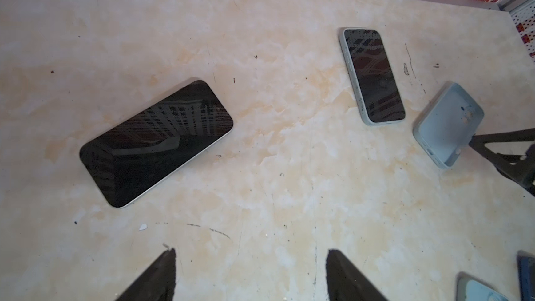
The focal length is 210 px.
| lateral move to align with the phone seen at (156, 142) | 0.098 m left |
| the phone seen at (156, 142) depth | 0.218 m |
